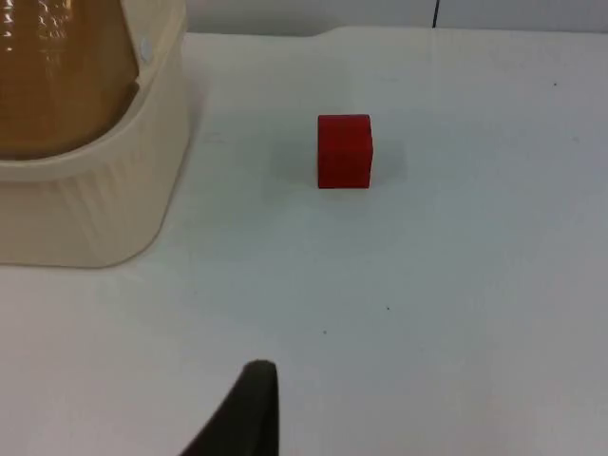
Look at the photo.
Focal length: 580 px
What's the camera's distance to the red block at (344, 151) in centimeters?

Approximately 52.1 cm.

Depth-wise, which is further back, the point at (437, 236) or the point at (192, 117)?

The more distant is the point at (192, 117).

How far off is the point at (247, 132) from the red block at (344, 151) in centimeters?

Approximately 14.2 cm.

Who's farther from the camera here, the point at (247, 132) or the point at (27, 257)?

the point at (247, 132)

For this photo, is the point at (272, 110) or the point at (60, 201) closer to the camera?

It's the point at (60, 201).

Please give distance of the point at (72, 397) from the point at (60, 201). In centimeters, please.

Looks like 14.4 cm.

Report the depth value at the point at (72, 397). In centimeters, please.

The point at (72, 397) sits about 43.1 cm away.

